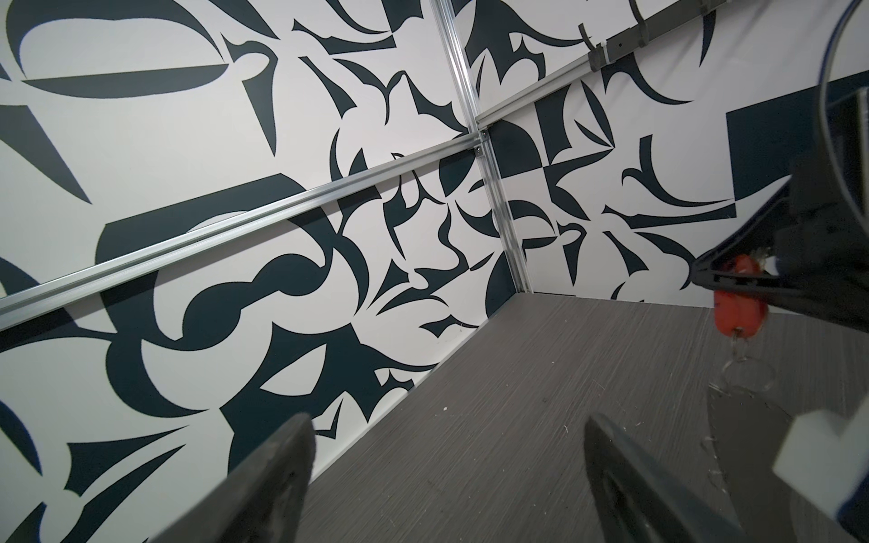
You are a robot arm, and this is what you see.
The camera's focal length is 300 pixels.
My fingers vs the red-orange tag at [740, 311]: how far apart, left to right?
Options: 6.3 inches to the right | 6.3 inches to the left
6.3 inches to the right
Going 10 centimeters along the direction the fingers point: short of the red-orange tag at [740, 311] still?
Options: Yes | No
No
